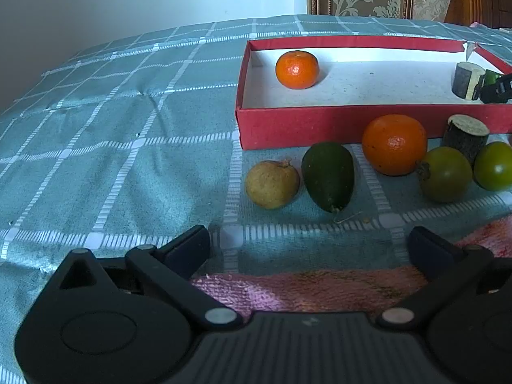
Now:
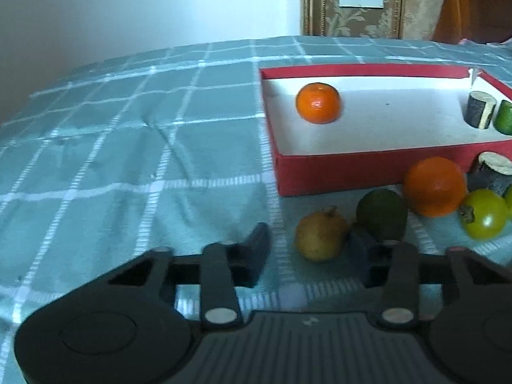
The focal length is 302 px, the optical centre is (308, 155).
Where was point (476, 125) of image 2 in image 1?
[463, 96]
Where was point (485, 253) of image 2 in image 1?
[444, 215]
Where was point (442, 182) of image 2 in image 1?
[397, 136]
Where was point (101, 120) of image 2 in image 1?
[102, 91]
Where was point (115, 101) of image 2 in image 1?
[117, 75]
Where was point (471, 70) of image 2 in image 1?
[466, 44]
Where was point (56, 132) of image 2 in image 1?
[61, 103]
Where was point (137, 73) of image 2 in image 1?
[142, 50]
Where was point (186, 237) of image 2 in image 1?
[153, 184]
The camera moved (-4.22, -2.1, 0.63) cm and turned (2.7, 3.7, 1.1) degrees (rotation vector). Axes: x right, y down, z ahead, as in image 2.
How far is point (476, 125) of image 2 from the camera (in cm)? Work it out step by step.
Match in image 1: (463, 96)
Lens distortion: too large to triangulate
Estimated depth ≈ 30.6 cm
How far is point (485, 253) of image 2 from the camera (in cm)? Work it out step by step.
Match in image 1: (444, 215)
Lens distortion: too large to triangulate
Estimated depth ≈ 16.4 cm
